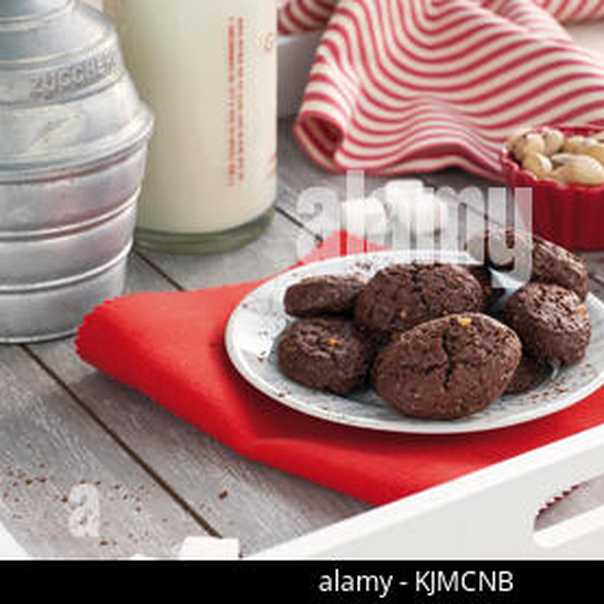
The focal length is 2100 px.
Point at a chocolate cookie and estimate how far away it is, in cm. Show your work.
Position in the image: (448, 367)
Endpoints: (373, 387), (520, 345)
Size in the image = √((520 - 373)² + (387 - 345)²) = 153 px
Actual size ≈ 6.1 cm
Distance from the camera = focal length × actual size / size in the image = 2100 × 6.1 / 153 = 83.7 cm
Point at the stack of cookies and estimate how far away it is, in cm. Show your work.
Position in the image: (441, 328)
Endpoints: (278, 349), (583, 308)
Size in the image = √((583 - 278)² + (349 - 308)²) = 308 px
Actual size ≈ 12.9 cm
Distance from the camera = focal length × actual size / size in the image = 2100 × 12.9 / 308 = 88.0 cm
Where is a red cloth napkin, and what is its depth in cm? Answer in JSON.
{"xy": [321, 448], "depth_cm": 83.9}
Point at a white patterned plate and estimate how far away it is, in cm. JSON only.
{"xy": [367, 404], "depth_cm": 86.5}
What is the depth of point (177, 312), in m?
0.918
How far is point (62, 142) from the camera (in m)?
0.882
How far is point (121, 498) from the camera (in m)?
0.825
